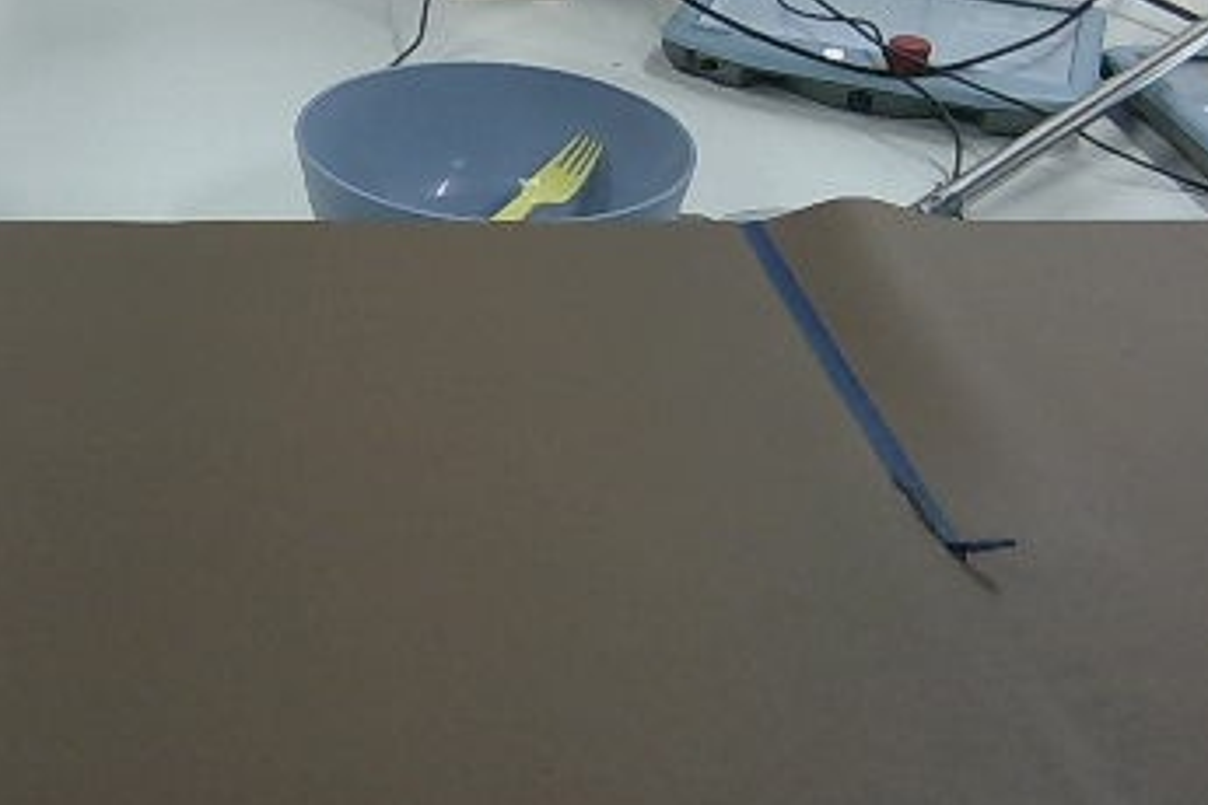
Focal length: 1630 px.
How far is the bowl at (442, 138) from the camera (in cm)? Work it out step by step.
Physical span ≈ 19.5 cm
Edge pixels: (299, 140), (691, 145)
Span in pixels = sqrt((691 - 299)^2 + (145 - 140)^2) = 392 px
Depth = focal length * physical span / span in pixels = 1630 * 19.5 / 392 = 81.1 cm
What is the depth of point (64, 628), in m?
0.46
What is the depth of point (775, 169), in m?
1.00
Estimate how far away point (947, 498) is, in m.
0.54
